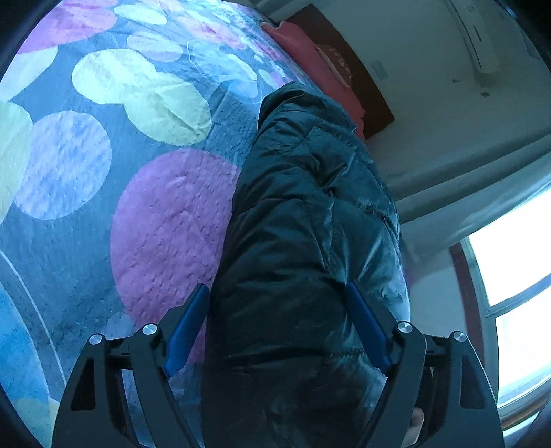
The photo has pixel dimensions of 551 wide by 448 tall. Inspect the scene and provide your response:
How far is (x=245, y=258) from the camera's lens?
0.397 ft

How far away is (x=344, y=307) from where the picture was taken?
4.19 inches

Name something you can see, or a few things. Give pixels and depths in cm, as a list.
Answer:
- bed (165, 221): 12.6 cm
- black puffer jacket (310, 241): 11.9 cm
- red pillow (310, 59): 93.7 cm

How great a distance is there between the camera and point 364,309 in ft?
0.290

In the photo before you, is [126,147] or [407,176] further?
[407,176]

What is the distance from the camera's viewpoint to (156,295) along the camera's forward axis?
0.106 m

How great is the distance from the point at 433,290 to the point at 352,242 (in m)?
0.962

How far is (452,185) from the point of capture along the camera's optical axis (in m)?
0.758

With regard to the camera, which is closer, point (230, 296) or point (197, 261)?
point (230, 296)

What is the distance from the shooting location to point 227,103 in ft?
0.743

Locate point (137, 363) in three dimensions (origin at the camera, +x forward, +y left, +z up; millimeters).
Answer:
(48, 46, -44)

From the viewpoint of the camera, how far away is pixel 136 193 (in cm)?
11.2

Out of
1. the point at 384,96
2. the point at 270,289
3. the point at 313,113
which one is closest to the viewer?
the point at 270,289

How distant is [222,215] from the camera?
171mm

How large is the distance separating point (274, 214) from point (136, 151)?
11.0cm

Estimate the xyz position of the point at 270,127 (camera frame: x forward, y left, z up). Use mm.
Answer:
(179, 6, 96)

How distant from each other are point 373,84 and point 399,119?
43.2 cm

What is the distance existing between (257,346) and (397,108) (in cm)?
213.6
